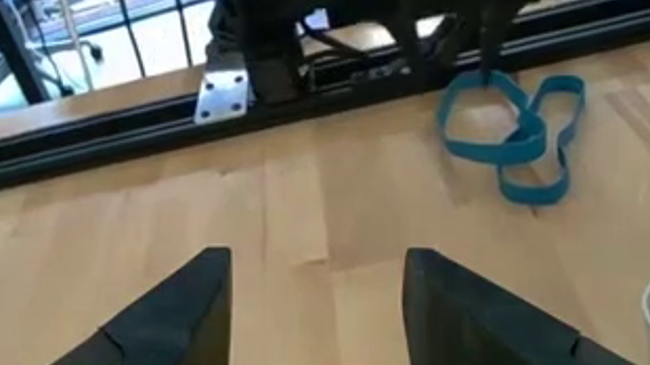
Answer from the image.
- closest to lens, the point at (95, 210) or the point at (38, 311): point at (38, 311)
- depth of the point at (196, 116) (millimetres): 632
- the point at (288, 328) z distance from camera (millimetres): 431
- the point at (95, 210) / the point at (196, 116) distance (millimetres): 129
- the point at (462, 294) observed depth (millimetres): 88
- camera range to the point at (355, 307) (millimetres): 433
